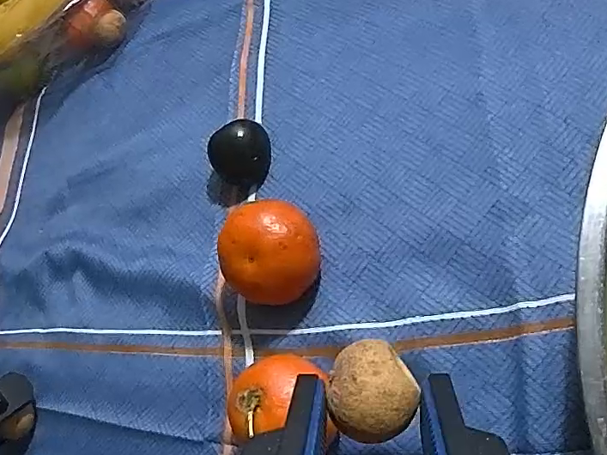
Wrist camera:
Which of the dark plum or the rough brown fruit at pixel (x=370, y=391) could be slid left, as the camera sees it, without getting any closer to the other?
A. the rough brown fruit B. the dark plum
B
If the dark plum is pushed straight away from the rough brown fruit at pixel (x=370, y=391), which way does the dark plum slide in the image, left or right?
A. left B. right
A
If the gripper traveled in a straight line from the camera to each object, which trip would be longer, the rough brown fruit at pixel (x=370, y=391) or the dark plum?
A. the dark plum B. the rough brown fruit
A
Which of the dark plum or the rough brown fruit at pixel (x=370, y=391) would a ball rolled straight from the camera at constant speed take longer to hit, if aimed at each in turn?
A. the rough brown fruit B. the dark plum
B
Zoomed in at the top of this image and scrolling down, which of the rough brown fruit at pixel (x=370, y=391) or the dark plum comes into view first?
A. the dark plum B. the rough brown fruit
A
